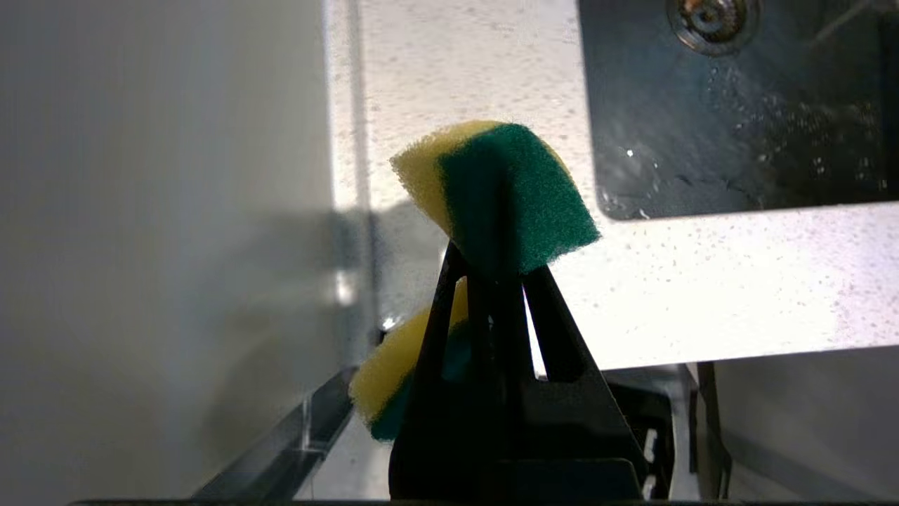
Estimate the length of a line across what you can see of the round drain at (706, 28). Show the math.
Physical span ≈ 10.4 cm
Edge pixels: (672, 28), (756, 28)
Span in the image = 756 − 672 = 84 px
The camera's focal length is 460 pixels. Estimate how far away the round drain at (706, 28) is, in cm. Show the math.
Depth = focal length × physical span ÷ span in the image = 460 × 10.4 ÷ 84 = 57.0 cm
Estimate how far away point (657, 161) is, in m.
0.535
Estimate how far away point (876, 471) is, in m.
0.649
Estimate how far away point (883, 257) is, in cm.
30.9
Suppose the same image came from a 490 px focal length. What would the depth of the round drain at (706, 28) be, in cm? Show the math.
Depth = focal length × physical span ÷ span in the image = 490 × 10.4 ÷ 84 = 60.7 cm
